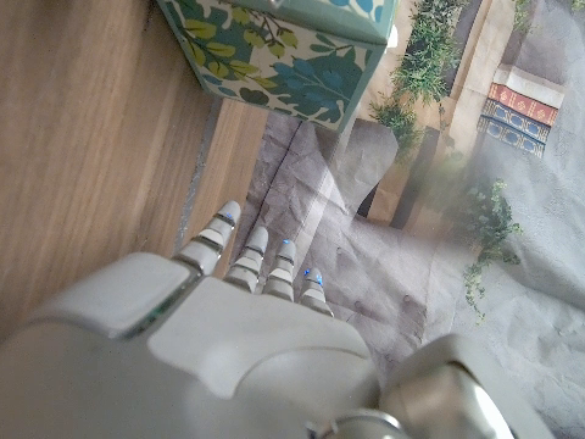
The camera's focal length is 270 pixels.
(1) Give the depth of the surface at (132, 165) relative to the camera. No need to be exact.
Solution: 18 cm
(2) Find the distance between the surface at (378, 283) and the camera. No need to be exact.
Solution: 53 cm
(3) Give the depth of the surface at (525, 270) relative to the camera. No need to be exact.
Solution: 53 cm
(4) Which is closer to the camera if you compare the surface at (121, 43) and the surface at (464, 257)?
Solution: the surface at (121, 43)
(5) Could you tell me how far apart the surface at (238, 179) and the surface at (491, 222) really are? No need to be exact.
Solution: 48 cm
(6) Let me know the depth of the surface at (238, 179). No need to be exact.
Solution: 44 cm
